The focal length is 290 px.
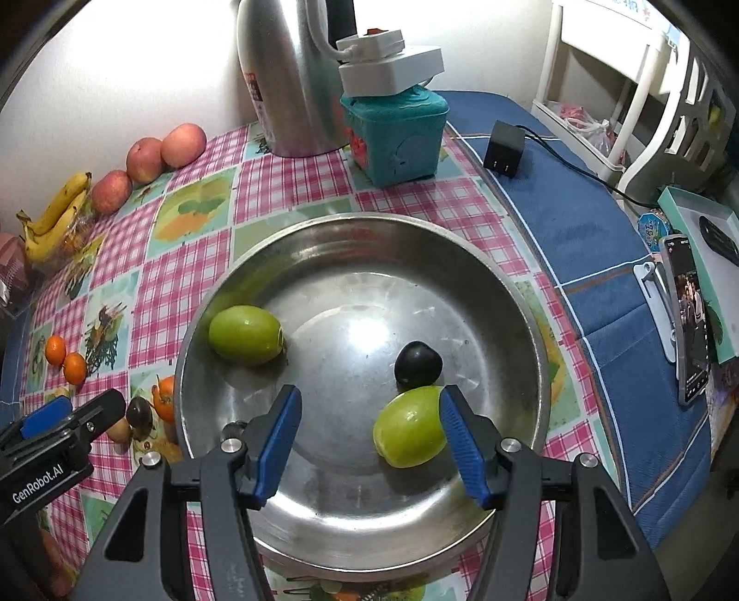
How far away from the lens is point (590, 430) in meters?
0.15

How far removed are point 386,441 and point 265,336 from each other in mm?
94

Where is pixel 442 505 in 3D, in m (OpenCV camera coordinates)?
(0.045, 0.112, 0.139)

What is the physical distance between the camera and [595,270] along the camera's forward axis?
20.3 centimetres

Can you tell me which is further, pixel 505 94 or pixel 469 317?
pixel 505 94

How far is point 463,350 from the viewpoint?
183mm

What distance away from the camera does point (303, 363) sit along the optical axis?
0.19 metres

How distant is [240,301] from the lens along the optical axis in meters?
0.19

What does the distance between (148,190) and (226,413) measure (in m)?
0.39

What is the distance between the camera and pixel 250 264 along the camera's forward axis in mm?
190

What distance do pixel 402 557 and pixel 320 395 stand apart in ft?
0.38

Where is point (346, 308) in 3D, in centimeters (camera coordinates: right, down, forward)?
(-1.6, -0.7, 20.4)

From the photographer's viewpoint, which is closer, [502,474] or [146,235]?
[502,474]

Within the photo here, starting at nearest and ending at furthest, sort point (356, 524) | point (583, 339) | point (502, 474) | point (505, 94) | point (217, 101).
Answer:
1. point (502, 474)
2. point (356, 524)
3. point (583, 339)
4. point (217, 101)
5. point (505, 94)

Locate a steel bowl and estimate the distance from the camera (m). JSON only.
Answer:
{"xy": [508, 296], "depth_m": 0.164}

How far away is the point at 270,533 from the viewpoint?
122 millimetres

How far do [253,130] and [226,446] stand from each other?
0.44 m

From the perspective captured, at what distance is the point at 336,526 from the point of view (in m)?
0.14

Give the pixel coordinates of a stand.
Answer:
[657, 314]

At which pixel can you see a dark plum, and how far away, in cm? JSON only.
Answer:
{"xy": [418, 364], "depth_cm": 16.1}
